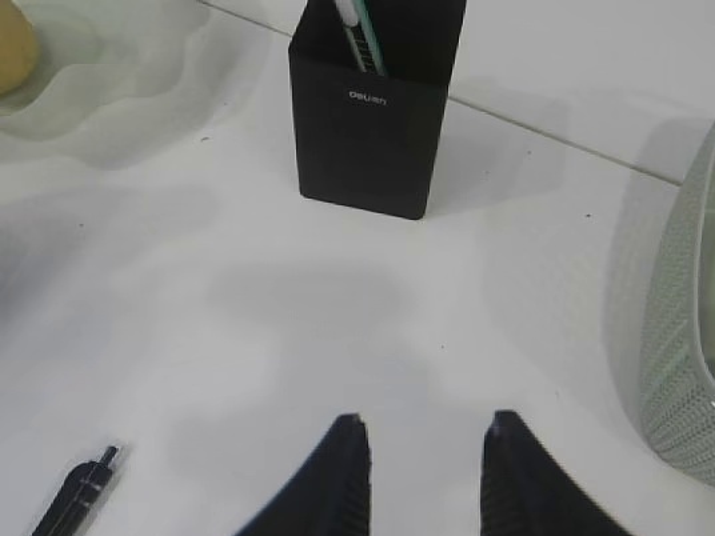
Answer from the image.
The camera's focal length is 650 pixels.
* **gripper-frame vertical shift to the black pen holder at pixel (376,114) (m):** 0.022 up
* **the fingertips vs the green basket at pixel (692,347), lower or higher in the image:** lower
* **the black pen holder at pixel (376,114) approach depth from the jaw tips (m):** 0.224
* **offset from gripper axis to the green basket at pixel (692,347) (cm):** 10.5 to the right / 4.9 down
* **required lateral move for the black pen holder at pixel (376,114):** left
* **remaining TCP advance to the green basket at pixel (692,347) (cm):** 11.7
